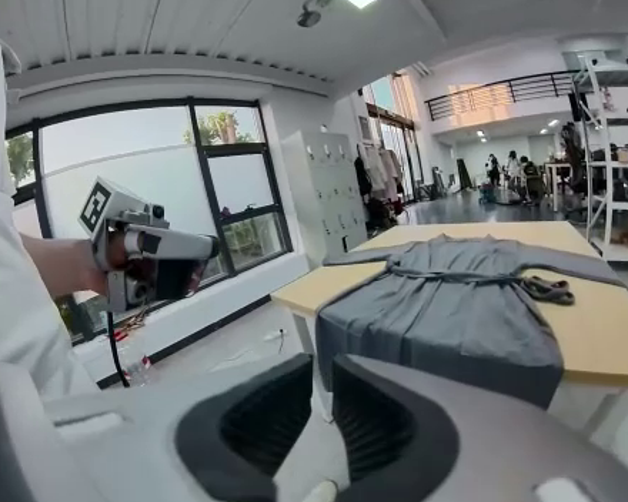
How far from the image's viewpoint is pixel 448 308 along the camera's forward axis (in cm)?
40.8

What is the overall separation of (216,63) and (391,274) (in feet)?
9.117

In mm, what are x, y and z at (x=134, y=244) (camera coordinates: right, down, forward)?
(-205, -7, 206)

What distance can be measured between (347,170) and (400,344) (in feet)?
9.061

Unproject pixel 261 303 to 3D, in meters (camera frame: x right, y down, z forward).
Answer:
(-0.621, 0.620, 2.487)

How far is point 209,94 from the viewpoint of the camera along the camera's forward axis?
6.952 feet

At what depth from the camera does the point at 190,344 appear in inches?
74.10

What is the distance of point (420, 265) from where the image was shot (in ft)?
2.150

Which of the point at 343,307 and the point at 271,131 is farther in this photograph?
the point at 271,131

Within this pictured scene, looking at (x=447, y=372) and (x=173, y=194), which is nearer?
(x=447, y=372)

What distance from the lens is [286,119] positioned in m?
2.648

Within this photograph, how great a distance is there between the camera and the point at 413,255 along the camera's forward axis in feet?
2.489

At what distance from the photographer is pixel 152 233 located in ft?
0.673

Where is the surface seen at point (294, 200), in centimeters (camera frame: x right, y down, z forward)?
(-24.9, -65.1, 271.6)

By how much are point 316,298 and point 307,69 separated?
130.45 inches

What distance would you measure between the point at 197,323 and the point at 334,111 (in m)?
3.700

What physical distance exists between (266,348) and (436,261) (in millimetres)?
1484

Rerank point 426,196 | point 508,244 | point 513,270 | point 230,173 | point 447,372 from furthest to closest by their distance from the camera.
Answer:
1. point 426,196
2. point 230,173
3. point 508,244
4. point 513,270
5. point 447,372

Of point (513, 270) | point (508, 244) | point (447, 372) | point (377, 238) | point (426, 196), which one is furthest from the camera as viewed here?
point (426, 196)

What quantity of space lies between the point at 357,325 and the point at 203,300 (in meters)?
2.026

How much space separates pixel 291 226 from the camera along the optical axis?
293.8 cm

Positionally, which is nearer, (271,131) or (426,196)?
(271,131)

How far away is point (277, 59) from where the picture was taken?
2150 millimetres
